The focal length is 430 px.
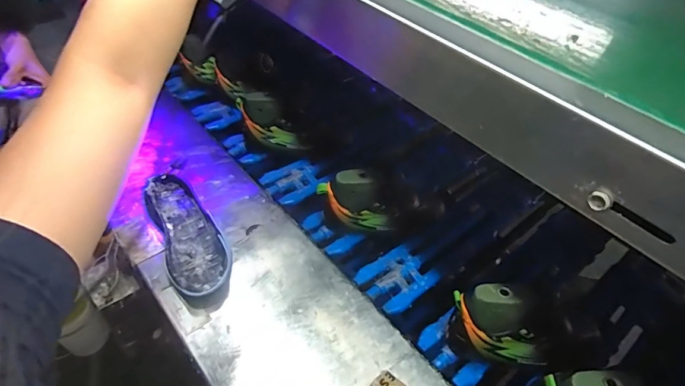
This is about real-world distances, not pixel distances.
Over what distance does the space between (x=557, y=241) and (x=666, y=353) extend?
0.248 meters

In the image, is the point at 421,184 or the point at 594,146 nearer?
the point at 594,146

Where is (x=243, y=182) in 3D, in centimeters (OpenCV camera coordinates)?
(-18.4, -1.9, 79.3)

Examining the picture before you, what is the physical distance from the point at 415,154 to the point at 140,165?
562mm

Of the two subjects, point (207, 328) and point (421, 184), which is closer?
point (207, 328)

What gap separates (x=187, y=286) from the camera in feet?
2.016

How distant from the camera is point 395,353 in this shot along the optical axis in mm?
577

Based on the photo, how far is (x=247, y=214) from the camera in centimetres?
73.5

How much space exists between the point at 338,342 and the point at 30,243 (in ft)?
1.398

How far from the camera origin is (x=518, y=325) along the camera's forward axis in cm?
55.6

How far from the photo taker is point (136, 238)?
2.225ft

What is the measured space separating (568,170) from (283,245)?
0.459 m

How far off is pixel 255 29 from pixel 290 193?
0.421 m

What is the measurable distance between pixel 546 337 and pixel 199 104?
0.874 metres

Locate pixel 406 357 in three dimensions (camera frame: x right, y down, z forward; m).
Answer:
(0.087, 0.222, 0.576)

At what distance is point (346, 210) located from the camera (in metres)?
0.712

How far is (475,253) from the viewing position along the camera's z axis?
773 millimetres

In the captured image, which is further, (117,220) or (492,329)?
(117,220)

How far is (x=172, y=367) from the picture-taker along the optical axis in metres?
0.753

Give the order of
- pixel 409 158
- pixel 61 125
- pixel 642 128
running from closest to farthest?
pixel 61 125
pixel 642 128
pixel 409 158

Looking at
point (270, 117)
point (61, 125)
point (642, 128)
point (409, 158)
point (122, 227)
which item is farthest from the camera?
point (409, 158)

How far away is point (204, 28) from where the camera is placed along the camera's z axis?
0.967m

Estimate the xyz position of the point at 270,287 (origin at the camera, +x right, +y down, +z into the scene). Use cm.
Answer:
(-10.7, 14.1, 63.7)
